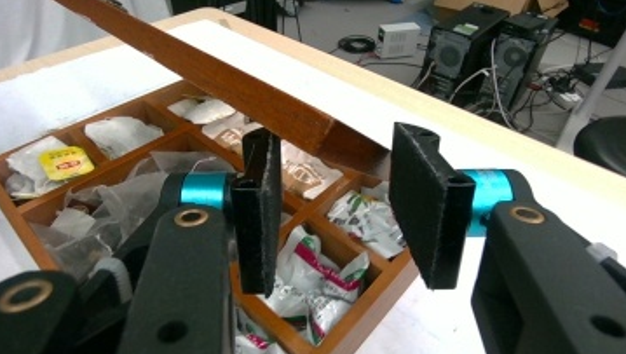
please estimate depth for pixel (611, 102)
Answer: Approximately 68.6 inches.
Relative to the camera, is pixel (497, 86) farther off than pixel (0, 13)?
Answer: yes
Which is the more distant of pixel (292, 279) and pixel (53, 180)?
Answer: Pixel (53, 180), by depth.
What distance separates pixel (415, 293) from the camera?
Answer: Depth: 10.0 inches.
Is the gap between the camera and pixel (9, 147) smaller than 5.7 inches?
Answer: no
